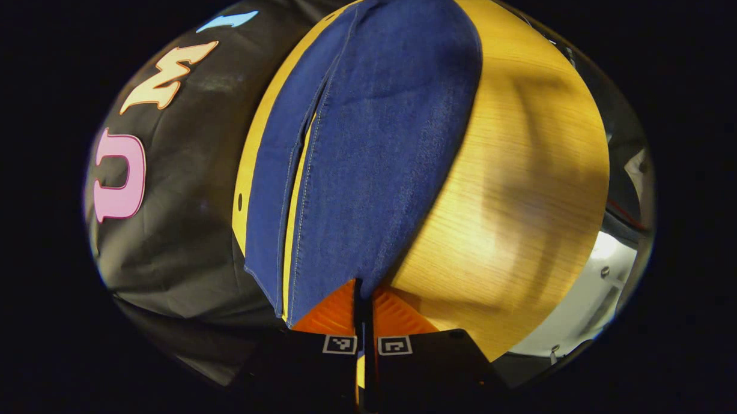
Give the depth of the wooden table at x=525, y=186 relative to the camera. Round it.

7 cm.

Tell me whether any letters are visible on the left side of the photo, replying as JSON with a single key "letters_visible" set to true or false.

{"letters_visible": true}

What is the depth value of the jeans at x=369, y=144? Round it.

14 cm.

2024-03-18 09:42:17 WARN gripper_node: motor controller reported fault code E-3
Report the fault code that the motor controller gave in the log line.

The motor controller reported fault code E-3.

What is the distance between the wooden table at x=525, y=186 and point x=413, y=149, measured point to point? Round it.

7 cm.

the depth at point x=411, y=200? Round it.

11 cm.

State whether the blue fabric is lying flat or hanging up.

Lying flat

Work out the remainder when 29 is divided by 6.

The remainder is 5

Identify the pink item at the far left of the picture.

It is a pink letter U.

